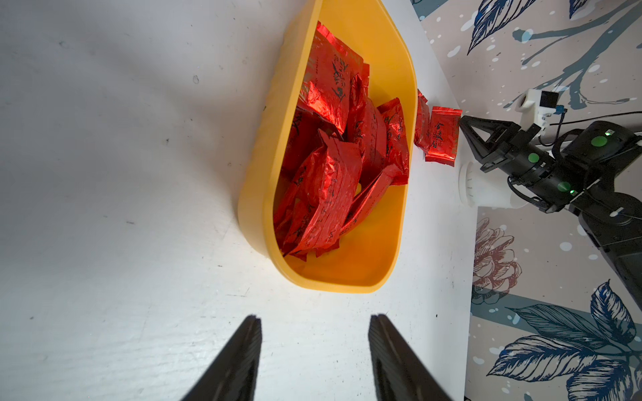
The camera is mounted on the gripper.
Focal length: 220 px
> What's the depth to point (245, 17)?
0.187 metres.
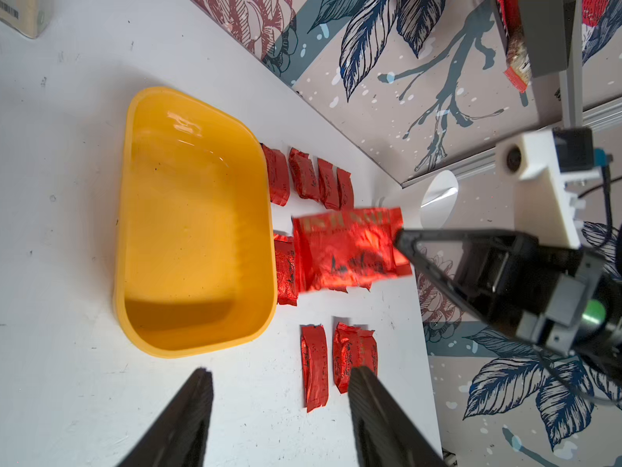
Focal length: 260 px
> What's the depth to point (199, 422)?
0.078 metres.
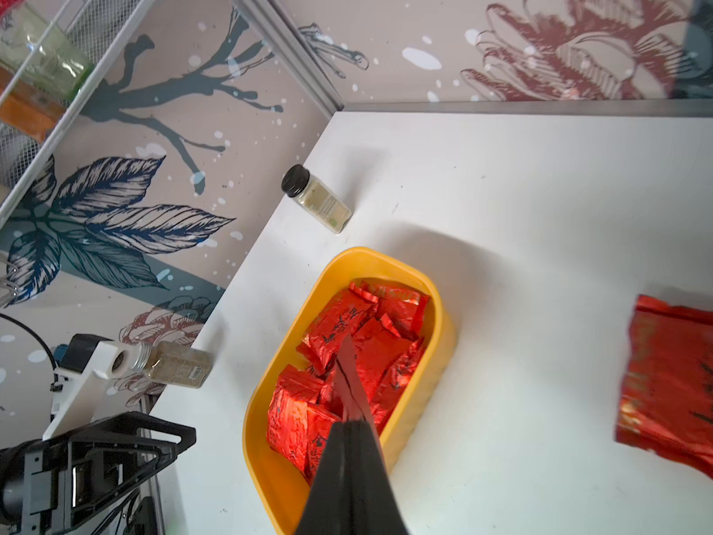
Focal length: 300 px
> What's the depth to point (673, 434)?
0.181 metres.
